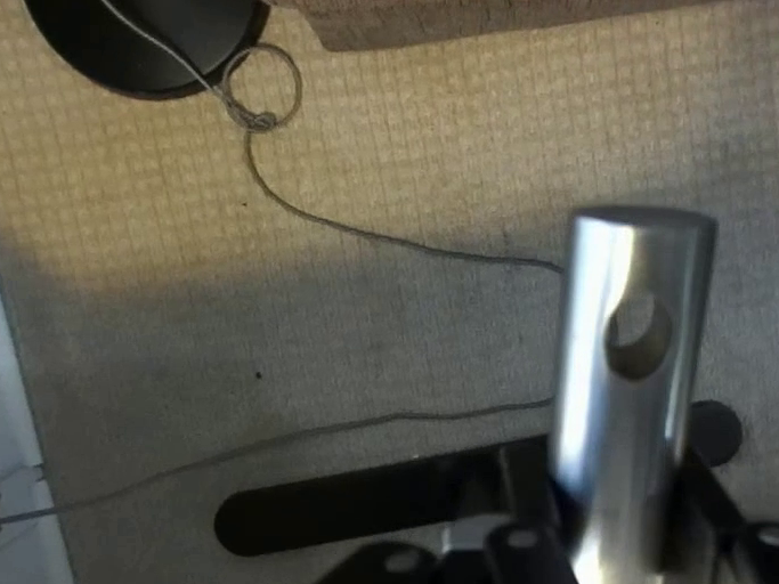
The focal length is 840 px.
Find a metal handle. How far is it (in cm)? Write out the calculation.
Pixel: (635, 294)
Opposite edges: (554, 423), (686, 440)
Size in pixels = √((686 − 554)² + (440 − 423)²) = 133 px
Physical size ≈ 2.3 cm
Distance from the camera = focal length × physical size / size in pixels = 840 × 2.3 / 133 = 14.5 cm
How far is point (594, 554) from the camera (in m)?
0.149
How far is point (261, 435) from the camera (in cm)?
103.0
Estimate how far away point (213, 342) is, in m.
1.014
